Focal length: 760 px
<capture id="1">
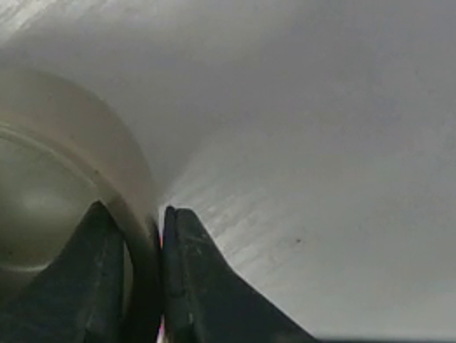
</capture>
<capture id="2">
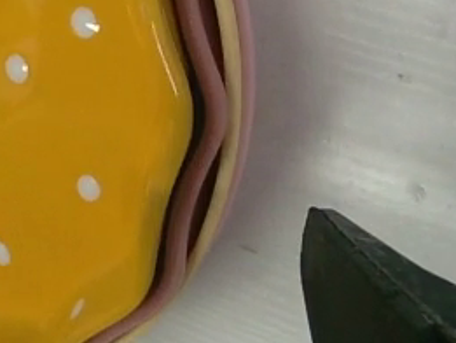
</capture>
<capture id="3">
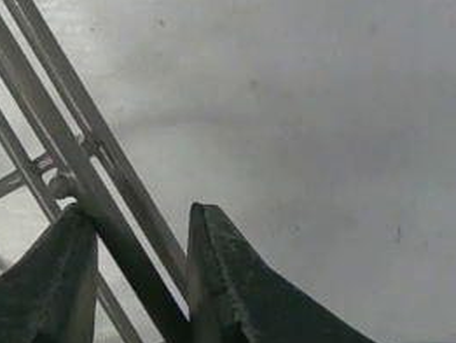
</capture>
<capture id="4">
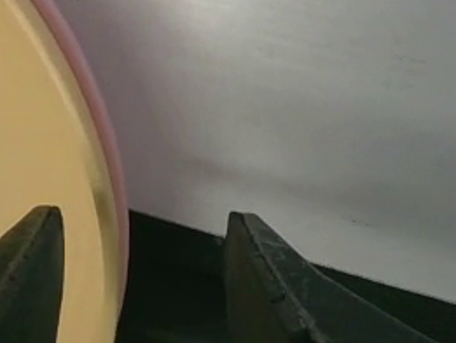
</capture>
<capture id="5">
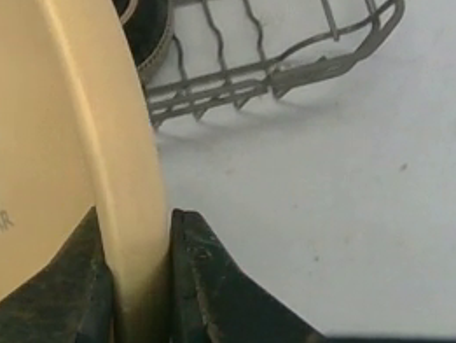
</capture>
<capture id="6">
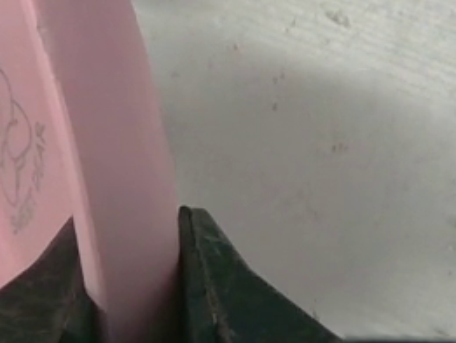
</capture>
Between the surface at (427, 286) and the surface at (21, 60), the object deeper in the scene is the surface at (427, 286).
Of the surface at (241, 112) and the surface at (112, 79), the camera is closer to the surface at (112, 79).
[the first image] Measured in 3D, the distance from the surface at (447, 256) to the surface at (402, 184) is 2cm.
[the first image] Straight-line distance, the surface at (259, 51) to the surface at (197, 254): 7cm.
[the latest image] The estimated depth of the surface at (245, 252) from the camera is 34cm.
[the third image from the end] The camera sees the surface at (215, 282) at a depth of 22cm.
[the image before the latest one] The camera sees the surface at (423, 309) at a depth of 53cm.
